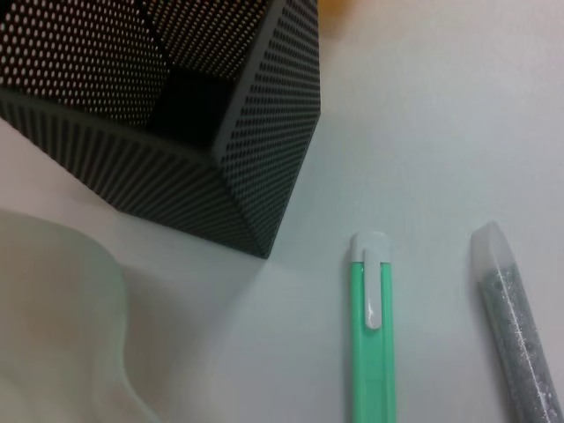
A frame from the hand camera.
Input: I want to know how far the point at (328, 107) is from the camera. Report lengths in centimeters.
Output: 23.7 centimeters
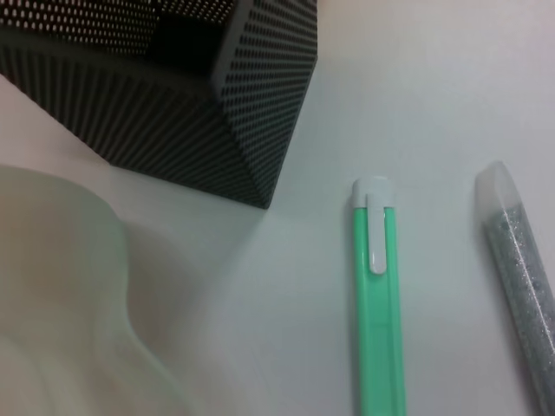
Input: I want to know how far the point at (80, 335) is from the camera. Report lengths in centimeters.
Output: 20.0 centimeters
